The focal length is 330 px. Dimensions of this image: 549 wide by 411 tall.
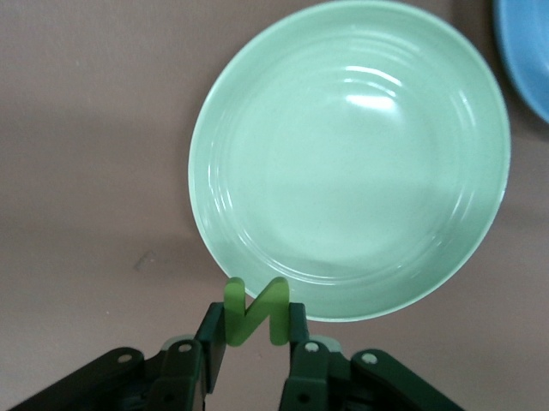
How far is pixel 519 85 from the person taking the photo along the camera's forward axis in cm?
19.4

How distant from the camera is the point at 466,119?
209 mm

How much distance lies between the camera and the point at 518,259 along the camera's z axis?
258 millimetres

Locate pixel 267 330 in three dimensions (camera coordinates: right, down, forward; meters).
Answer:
(-0.008, 0.094, 0.259)

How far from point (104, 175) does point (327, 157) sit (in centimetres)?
14.6

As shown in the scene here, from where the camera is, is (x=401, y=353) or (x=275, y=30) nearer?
(x=275, y=30)

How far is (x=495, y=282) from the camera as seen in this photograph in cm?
26.2

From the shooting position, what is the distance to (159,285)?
24.1 centimetres

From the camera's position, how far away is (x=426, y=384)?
97mm

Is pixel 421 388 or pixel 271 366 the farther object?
pixel 271 366

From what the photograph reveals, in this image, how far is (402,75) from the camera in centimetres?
20.4

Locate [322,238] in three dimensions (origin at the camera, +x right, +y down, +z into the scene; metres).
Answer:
(0.032, 0.021, 0.235)

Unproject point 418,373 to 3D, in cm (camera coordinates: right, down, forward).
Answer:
(12.1, 14.2, 28.4)

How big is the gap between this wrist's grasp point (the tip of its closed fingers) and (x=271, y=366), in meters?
0.125

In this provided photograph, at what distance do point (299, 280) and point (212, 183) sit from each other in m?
0.093

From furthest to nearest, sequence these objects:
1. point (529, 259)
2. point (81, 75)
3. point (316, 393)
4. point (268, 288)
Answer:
point (529, 259) → point (81, 75) → point (268, 288) → point (316, 393)

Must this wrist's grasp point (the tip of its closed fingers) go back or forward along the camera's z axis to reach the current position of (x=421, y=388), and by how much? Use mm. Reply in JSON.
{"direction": "back", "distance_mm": 69}

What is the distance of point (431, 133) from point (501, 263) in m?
0.125

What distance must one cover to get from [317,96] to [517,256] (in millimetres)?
201

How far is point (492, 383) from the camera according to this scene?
0.963 feet

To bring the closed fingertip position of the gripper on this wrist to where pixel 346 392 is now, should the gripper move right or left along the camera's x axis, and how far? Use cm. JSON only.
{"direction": "right", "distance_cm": 3.2}

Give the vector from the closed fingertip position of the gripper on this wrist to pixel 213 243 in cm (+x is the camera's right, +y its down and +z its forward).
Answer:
(-2.9, -4.1, 4.2)

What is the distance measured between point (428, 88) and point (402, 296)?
0.139 m

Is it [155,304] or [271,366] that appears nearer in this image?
[155,304]

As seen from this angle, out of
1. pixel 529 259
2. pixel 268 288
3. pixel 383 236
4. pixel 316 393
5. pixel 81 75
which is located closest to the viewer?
pixel 316 393

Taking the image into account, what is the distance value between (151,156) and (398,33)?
165 millimetres

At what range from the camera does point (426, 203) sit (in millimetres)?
232
